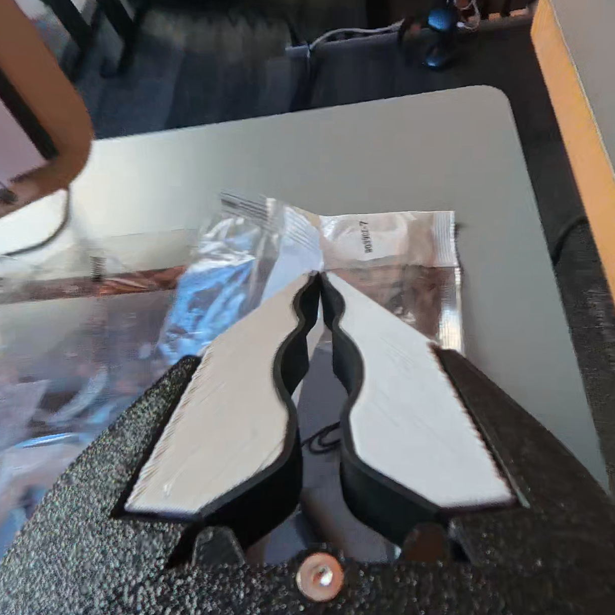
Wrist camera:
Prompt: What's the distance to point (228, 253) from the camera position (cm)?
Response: About 21 centimetres from the camera.

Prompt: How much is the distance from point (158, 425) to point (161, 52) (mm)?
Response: They're about 1952 millimetres apart.

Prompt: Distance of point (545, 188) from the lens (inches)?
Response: About 41 inches.

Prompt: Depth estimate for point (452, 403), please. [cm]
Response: Maybe 8 centimetres.

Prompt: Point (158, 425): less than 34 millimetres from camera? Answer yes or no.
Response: No

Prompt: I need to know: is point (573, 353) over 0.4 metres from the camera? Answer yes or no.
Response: No

